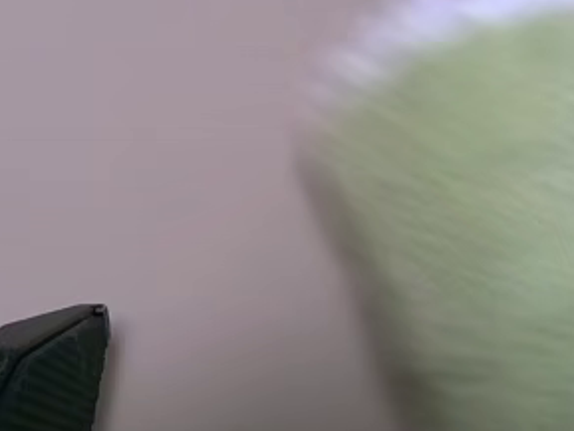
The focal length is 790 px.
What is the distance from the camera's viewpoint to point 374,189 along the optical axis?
0.107 m

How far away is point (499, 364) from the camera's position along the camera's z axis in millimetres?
97

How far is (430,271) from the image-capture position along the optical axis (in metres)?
0.102

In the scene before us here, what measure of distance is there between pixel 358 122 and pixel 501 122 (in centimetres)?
2.0

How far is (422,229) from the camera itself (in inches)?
4.08

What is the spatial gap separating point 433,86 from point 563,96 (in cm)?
1.8

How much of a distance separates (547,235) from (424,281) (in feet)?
0.057

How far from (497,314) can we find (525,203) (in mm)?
16

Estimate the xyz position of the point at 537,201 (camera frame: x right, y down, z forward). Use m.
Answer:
(0.033, -0.002, 0.104)

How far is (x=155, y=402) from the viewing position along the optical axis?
0.329 feet

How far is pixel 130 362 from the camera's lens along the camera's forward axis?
0.103m

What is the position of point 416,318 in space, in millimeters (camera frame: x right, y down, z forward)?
(17, 13, 100)

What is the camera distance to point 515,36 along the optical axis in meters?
0.115

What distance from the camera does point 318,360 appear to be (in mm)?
113

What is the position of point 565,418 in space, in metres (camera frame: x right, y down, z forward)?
(0.034, 0.025, 0.094)

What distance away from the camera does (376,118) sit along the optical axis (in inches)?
4.32

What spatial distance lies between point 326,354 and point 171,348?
0.076ft
